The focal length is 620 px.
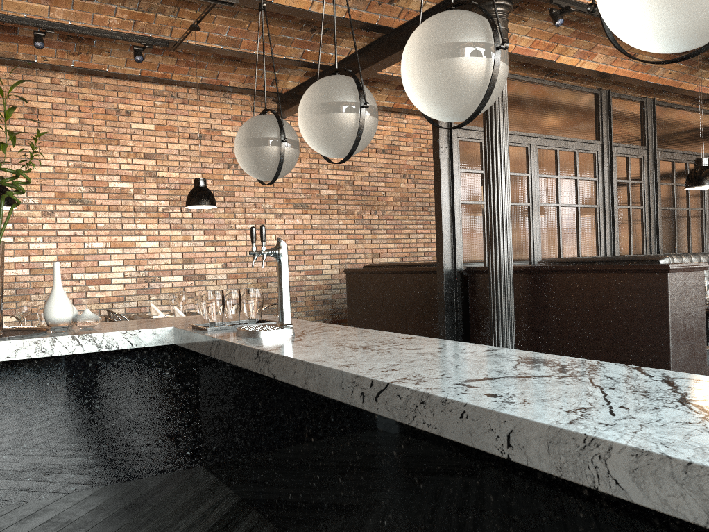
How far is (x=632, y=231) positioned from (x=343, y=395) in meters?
6.27

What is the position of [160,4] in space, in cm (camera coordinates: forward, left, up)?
(569, 179, 242)

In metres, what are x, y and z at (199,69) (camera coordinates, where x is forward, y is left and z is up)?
(7.38, 1.86, 2.35)

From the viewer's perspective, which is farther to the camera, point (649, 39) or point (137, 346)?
point (137, 346)

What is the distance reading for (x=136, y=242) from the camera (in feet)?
24.6

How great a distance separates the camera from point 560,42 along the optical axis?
690cm

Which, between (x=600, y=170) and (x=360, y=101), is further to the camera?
(x=600, y=170)

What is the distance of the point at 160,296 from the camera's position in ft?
25.0

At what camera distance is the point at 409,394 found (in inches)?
64.2

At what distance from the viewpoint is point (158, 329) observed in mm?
3504

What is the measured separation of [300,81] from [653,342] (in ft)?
18.3

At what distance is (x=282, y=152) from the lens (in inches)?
120

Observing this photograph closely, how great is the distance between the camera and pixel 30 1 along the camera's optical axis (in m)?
5.31

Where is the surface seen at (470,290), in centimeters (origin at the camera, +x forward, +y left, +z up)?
(566, -107, -23)

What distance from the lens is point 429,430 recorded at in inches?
61.6

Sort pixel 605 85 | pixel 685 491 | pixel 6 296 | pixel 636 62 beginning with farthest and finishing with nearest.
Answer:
pixel 605 85, pixel 636 62, pixel 6 296, pixel 685 491

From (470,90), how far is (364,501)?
1457 mm

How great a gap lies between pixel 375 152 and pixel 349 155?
22.8 ft

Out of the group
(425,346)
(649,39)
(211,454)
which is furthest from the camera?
(211,454)

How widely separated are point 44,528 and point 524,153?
5227 millimetres

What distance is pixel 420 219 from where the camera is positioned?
9774 mm

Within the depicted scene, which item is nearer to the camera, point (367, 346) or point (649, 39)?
point (649, 39)

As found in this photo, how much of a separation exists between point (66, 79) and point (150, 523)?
229 inches
